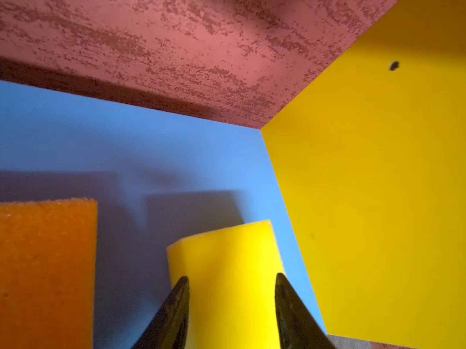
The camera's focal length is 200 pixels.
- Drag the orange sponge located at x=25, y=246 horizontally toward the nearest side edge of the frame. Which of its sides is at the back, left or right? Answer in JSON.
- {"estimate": "right"}
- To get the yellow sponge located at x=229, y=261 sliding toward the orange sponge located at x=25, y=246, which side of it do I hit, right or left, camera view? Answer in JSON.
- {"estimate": "right"}
